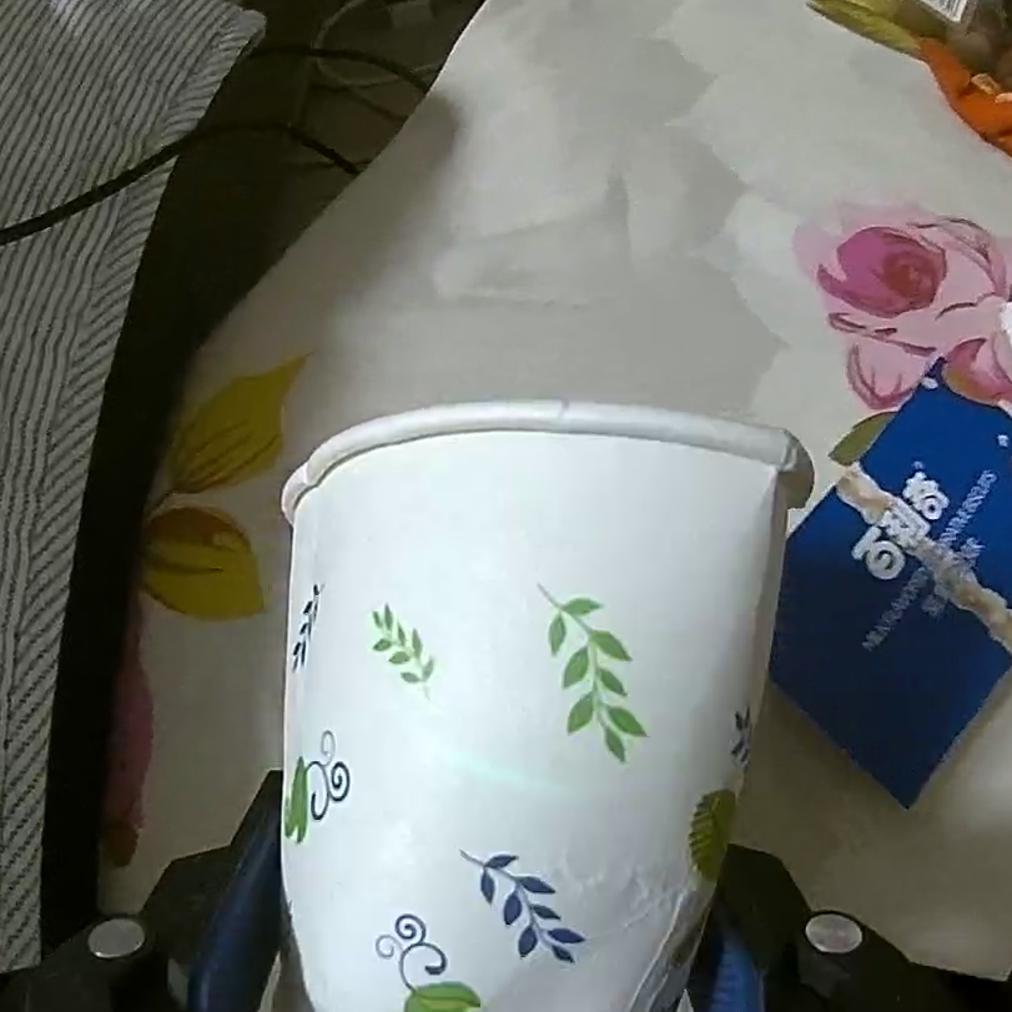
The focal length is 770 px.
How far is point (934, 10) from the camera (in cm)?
19.6
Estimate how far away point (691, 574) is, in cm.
7.4
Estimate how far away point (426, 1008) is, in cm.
7.2
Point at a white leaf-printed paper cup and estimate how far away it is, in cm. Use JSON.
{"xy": [535, 598], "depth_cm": 7.4}
